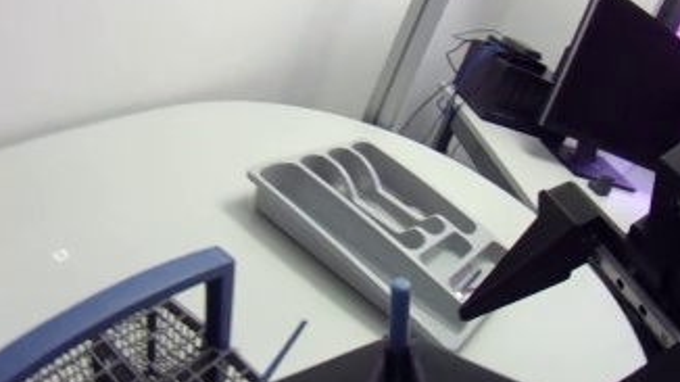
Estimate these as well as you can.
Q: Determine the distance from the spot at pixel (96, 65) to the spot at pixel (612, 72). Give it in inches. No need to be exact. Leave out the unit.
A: 50
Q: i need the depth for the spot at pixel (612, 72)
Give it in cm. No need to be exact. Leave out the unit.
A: 115
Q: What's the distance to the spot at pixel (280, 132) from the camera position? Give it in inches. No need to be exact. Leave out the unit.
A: 35
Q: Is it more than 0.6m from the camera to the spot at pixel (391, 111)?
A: yep
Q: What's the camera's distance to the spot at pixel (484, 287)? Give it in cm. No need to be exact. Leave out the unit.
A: 22
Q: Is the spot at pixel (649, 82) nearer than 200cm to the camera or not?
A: yep
